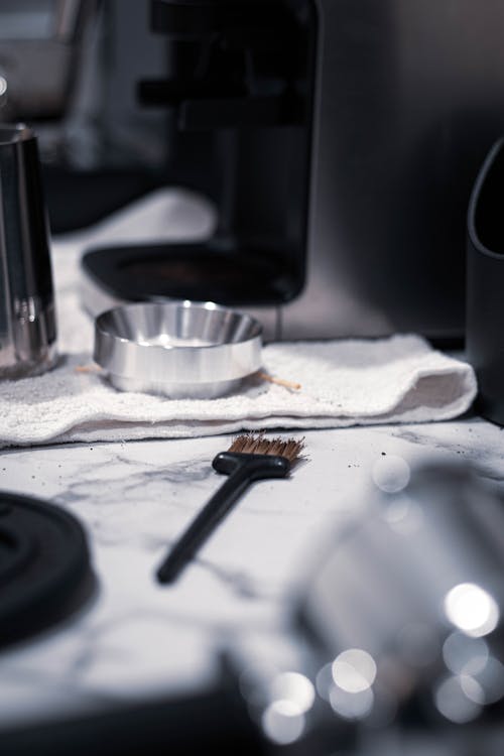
the black cleaning brush near (240, 475)/the spot at (396, 582) farther from lens = the black cleaning brush near (240, 475)
dist the black cleaning brush near (240, 475) to the blurred metal object near (176, 349) = 3.3 in
the blurred metal object near (176, 349) depth from viewpoint = 26.4 in
depth of the brush bristle near (268, 446) = 24.9 in
camera-to-spot at (449, 616) distance = 17.4 in
depth to the spot at (157, 446) = 25.8 in
3D dist the spot at (449, 616) to the brush bristle near (268, 446) = 7.9 in
the spot at (312, 378) range from camera = 28.3 in
